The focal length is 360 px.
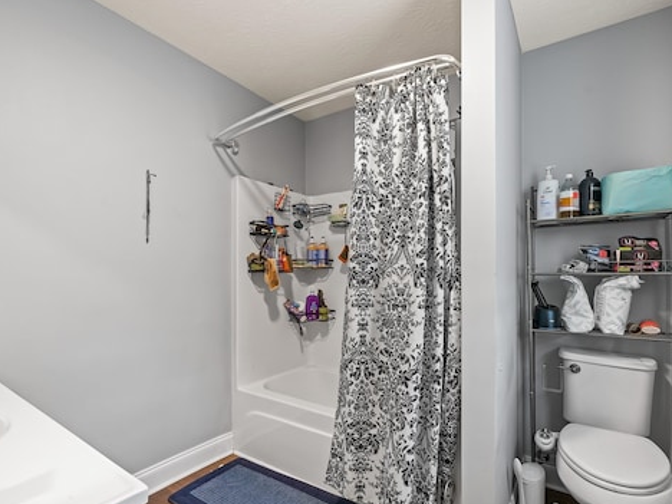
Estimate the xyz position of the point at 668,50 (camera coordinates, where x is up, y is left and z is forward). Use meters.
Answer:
(1.00, -1.67, 1.83)

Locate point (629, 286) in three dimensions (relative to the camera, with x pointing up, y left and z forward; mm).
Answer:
(-167, -1393, 1677)

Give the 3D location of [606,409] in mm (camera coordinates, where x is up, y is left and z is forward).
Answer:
(-775, -1325, 1703)

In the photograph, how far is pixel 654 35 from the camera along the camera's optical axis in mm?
1871

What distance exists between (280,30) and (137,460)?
245 cm

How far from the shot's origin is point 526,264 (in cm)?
203

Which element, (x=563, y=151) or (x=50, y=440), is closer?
(x=50, y=440)

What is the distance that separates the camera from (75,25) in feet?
5.86

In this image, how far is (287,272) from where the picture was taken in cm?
266

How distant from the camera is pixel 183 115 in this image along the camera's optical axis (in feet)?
7.25

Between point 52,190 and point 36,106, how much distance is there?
14.2 inches

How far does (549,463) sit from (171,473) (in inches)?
84.4

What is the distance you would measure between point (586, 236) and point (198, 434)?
2.54 metres

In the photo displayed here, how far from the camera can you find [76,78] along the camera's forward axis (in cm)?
178

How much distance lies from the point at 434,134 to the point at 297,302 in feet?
5.99

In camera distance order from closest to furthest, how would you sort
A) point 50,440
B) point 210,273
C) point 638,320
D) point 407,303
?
1. point 50,440
2. point 407,303
3. point 638,320
4. point 210,273

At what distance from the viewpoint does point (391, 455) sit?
4.76ft

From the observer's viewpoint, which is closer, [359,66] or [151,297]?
[151,297]

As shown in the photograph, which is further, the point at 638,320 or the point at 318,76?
the point at 318,76

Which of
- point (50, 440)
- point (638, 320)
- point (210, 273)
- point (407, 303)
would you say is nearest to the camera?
point (50, 440)

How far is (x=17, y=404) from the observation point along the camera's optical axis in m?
1.12

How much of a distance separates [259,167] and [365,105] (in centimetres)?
122

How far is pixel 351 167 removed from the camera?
2897 millimetres
